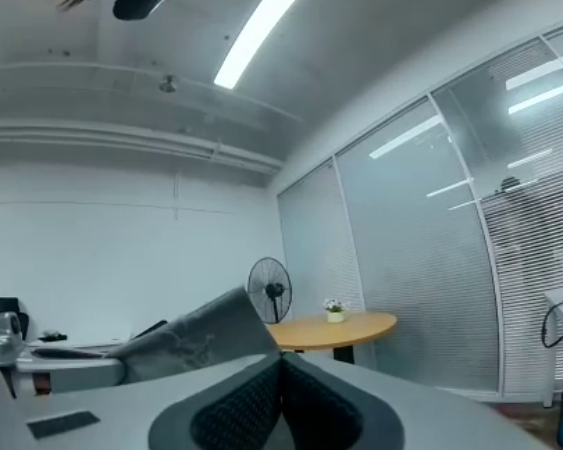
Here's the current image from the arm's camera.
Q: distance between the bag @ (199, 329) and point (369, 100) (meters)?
2.39 meters
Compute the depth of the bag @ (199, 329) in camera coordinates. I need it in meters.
0.19 meters
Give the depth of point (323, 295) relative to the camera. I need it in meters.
2.18 meters
